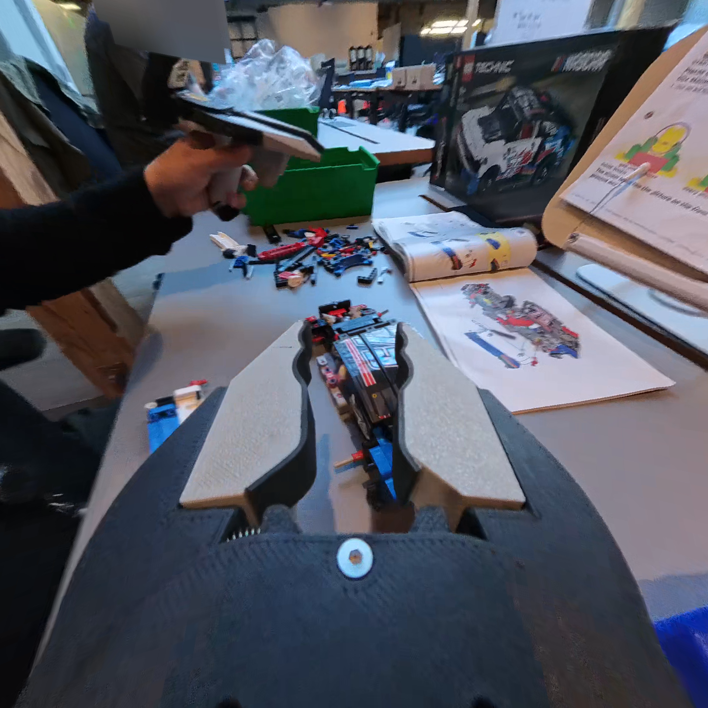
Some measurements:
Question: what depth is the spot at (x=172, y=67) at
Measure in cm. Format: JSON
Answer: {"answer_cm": 29.1}

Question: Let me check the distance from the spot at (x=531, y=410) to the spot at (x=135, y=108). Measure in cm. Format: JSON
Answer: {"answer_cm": 156.3}

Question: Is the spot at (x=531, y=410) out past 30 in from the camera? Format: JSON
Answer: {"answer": false}

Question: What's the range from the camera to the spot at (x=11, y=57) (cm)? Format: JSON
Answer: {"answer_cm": 283.7}

